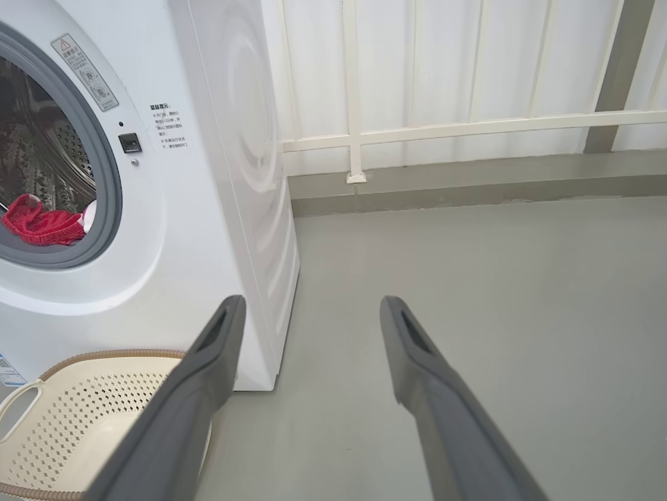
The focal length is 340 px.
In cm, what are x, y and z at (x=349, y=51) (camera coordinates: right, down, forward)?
(4.8, -65.2, 117.6)

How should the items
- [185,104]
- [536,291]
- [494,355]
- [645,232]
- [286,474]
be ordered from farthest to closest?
[645,232] > [536,291] > [494,355] > [286,474] > [185,104]

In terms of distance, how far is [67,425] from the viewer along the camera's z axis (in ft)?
1.74

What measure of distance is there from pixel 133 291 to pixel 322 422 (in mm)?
383

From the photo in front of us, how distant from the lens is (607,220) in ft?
3.61

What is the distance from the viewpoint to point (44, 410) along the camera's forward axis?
0.50 metres

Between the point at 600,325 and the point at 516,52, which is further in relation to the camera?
the point at 516,52

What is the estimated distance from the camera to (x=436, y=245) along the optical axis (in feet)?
3.47

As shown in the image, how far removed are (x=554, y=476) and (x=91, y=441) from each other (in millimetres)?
765

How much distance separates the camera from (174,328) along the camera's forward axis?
524mm

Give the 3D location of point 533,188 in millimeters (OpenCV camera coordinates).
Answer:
(675, -206, 1234)

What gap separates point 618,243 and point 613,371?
50.1 centimetres

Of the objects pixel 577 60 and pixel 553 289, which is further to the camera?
pixel 577 60

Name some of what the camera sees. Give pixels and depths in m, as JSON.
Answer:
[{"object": "white railing", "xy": [483, 125], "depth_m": 1.295}]

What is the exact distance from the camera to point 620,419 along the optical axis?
1.802ft

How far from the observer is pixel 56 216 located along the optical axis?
56.9 cm

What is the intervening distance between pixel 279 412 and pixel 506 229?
0.89 m

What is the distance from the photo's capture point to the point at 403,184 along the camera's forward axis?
1329 mm
